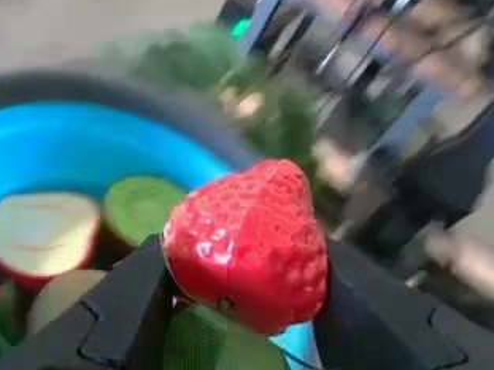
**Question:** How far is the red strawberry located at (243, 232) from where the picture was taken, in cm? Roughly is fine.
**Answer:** The camera is 9 cm from the red strawberry located at (243, 232).

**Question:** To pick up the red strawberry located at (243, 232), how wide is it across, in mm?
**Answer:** 28 mm, roughly.

